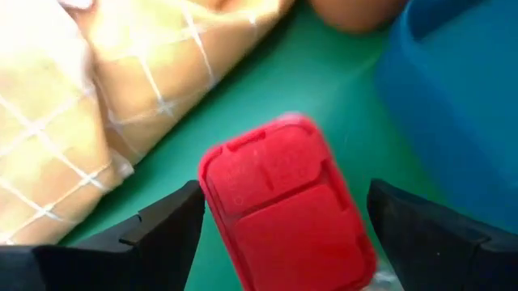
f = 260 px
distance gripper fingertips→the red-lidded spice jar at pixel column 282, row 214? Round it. 2 cm
